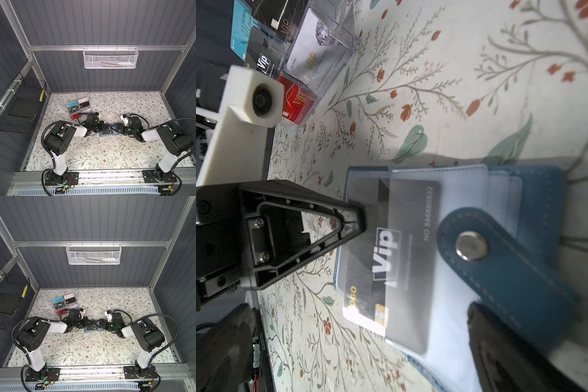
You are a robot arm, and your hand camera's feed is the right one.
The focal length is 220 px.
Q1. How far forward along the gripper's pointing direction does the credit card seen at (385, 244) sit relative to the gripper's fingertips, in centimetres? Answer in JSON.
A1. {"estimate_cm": 3.9}

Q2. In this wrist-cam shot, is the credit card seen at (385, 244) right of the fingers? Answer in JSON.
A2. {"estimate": true}

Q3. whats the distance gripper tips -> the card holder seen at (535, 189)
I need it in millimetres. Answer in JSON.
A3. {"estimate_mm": 84}

